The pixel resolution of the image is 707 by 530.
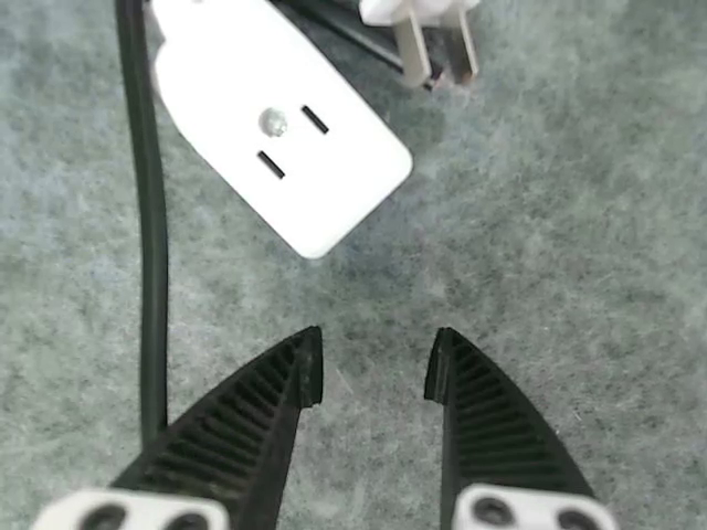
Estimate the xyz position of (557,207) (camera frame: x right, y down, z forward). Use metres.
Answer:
(0.048, -0.015, 0.124)

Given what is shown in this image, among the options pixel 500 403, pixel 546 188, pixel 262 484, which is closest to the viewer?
pixel 262 484

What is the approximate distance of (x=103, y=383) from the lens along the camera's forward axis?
12.9cm

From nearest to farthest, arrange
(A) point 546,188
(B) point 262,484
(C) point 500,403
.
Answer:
1. (B) point 262,484
2. (C) point 500,403
3. (A) point 546,188

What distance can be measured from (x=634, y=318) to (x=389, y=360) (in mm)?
66

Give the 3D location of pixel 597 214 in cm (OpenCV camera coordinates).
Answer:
(5.8, -1.3, 12.6)

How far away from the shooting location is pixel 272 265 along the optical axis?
12.4 centimetres

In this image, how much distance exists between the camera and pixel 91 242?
0.393ft

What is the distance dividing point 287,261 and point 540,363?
0.073 meters

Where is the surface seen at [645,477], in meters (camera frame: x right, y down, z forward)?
(0.083, 0.062, 0.147)

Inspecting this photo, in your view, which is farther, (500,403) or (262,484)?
(500,403)

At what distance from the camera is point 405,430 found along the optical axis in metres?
0.138

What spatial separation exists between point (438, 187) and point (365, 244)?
0.075 feet

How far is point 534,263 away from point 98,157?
0.108 meters

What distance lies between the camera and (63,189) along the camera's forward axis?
0.116 m

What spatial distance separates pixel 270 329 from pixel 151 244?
0.035 m

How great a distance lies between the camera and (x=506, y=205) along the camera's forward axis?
0.405ft

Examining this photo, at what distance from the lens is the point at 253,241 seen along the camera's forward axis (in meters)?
0.122

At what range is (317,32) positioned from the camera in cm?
11.1

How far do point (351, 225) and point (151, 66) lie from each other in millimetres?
58

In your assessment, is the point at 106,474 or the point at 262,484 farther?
the point at 106,474

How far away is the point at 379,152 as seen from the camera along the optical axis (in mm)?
97
